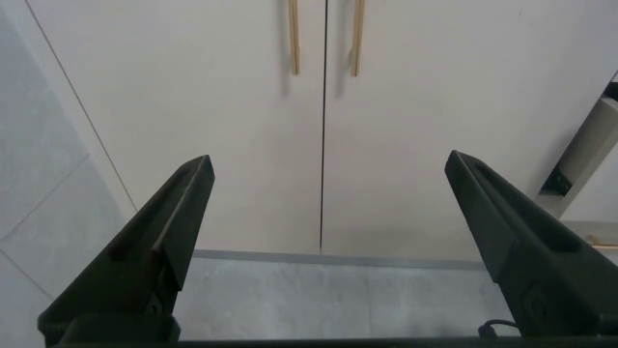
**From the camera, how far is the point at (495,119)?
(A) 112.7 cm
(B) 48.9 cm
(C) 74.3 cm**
B

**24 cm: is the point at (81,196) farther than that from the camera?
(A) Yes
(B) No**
A

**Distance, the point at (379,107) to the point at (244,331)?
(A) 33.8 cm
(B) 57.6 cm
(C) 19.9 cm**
B

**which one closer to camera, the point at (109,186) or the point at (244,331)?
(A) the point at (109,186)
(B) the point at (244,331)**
A

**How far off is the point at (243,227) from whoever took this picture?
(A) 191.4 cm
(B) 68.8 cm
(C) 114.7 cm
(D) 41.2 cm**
B

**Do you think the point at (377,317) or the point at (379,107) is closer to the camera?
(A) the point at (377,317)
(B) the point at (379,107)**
B

